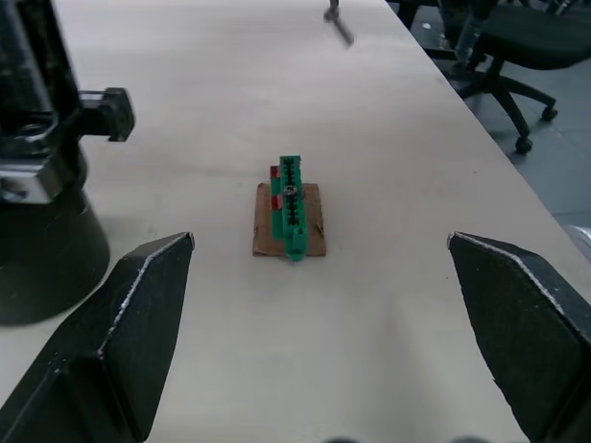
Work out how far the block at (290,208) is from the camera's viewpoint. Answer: 5.5 in
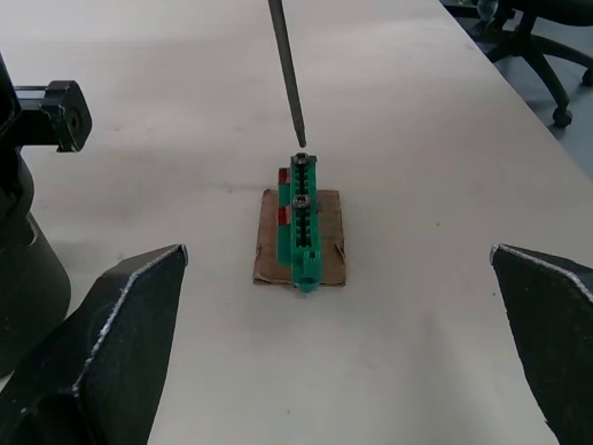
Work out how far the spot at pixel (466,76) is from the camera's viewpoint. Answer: 8.5 in
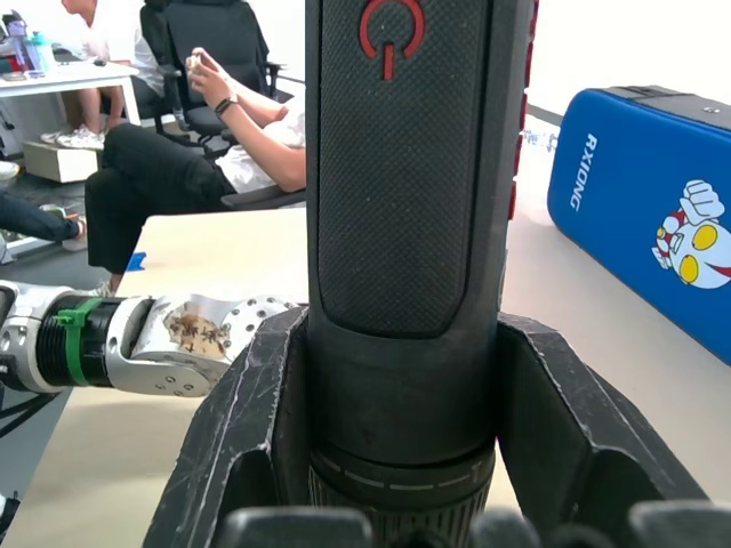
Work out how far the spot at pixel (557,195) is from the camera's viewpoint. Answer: 25.0 in
